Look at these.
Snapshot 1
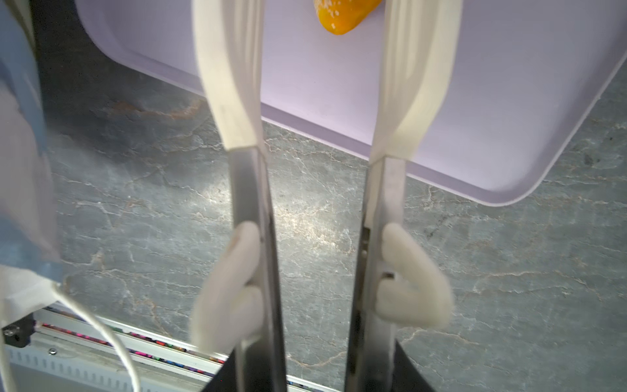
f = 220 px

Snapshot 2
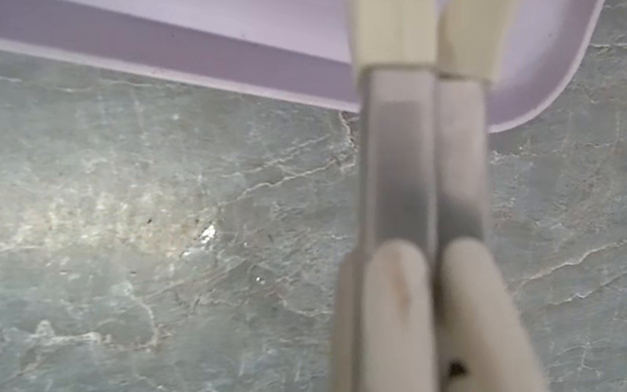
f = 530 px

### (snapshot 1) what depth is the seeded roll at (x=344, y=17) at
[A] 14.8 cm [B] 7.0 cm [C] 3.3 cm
[A]

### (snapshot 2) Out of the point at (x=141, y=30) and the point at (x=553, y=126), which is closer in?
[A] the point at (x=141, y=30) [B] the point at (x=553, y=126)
[A]

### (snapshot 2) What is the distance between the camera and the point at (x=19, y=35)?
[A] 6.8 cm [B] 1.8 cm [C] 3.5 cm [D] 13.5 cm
[D]

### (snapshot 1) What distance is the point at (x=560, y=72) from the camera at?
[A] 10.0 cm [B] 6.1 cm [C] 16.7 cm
[C]

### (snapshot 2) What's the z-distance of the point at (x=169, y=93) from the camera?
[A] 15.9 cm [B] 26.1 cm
[A]

